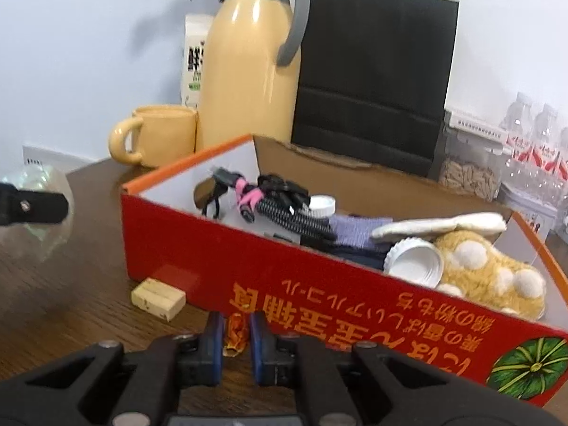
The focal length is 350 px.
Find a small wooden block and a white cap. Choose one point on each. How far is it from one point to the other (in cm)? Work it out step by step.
Small wooden block: pixel (160, 300), depth ~ 22.1 cm
White cap: pixel (414, 262), depth ~ 20.3 cm
Difference in the image plane ~ 16.5 cm
Depth difference = 22.1 - 20.3 = 1.8 cm
Straight-line distance = sqrt(difference in the image plane**2 + depth difference**2) = sqrt(16.5**2 + 1.8**2) = 16.6 cm
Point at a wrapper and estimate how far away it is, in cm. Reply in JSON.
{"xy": [40, 238], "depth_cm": 18.4}
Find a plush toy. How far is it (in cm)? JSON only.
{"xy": [490, 274], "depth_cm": 18.9}
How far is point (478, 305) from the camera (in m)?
0.15
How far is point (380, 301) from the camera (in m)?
0.17
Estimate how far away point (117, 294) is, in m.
0.24
